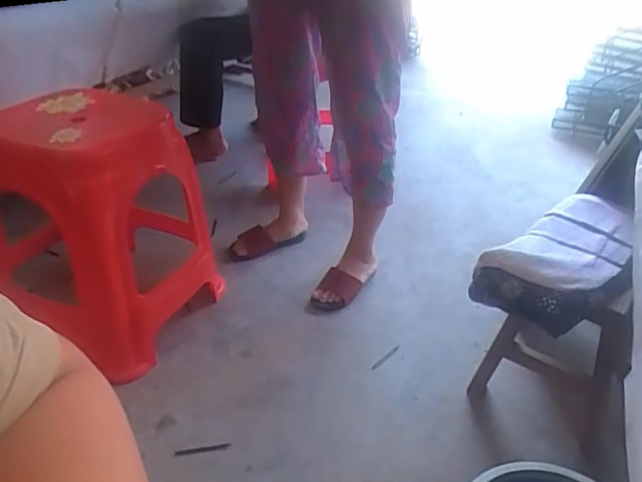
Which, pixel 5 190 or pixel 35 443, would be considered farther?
pixel 5 190

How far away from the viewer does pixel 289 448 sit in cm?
97.5

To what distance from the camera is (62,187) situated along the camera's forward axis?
0.89 m

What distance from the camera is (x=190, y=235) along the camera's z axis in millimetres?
1286

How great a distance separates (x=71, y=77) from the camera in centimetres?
111.5

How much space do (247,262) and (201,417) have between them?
0.45 metres

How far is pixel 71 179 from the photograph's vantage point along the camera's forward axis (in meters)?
0.89

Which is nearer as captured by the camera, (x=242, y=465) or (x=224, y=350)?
(x=242, y=465)

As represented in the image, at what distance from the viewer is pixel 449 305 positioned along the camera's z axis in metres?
1.26

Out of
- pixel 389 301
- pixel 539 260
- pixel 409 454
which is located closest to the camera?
pixel 539 260

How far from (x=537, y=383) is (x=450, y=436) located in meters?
0.19

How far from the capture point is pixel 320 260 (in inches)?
56.88

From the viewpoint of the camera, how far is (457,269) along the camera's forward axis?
138.1 centimetres

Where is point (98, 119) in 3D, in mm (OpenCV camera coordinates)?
(-399, -218, 1019)

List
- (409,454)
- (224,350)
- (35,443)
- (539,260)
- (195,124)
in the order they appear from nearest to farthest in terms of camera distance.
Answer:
(35,443) < (539,260) < (409,454) < (224,350) < (195,124)

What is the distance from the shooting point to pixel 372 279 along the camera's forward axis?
1324mm

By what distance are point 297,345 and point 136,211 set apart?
19.42 inches

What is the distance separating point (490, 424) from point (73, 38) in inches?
44.13

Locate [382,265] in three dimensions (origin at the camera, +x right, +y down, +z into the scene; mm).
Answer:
(156, 63, 1372)

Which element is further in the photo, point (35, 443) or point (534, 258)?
point (534, 258)

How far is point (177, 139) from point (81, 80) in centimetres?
24.4

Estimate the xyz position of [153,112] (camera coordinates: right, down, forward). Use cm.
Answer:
(-30.6, -23.7, 103.9)

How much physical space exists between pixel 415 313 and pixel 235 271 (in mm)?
451
